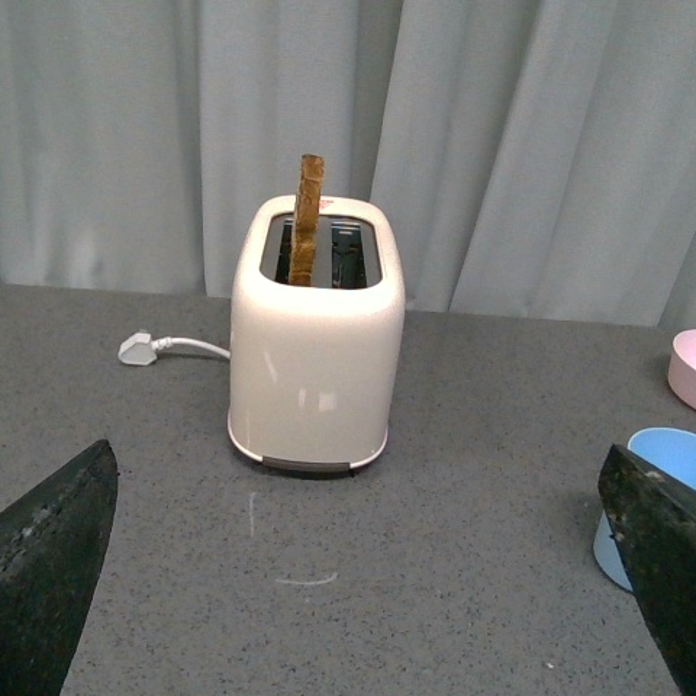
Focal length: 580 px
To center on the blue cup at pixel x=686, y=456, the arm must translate right.
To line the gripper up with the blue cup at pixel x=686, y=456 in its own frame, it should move 26.4 cm to the right and 19.8 cm down.
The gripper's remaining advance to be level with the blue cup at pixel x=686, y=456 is 23.8 cm.
